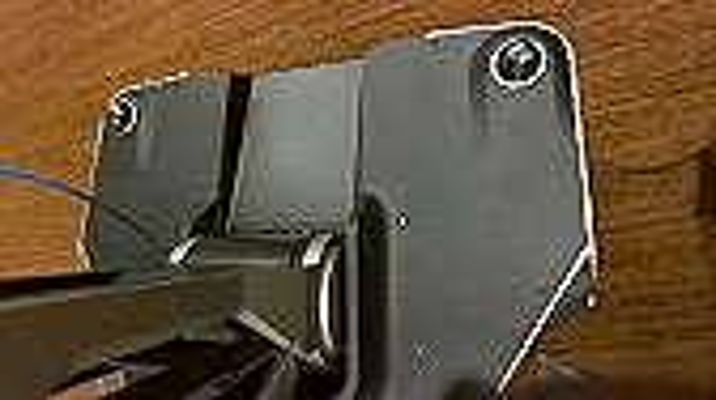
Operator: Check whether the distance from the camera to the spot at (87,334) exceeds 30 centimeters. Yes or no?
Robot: no
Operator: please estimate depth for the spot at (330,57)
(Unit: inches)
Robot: roughly 28.1 inches
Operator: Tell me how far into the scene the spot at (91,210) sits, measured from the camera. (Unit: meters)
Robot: roughly 0.564 meters
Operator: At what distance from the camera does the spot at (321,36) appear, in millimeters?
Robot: roughly 705 millimeters
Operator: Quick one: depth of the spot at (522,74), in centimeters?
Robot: roughly 40.1 centimeters
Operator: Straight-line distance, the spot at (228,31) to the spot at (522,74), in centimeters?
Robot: roughly 66.2 centimeters
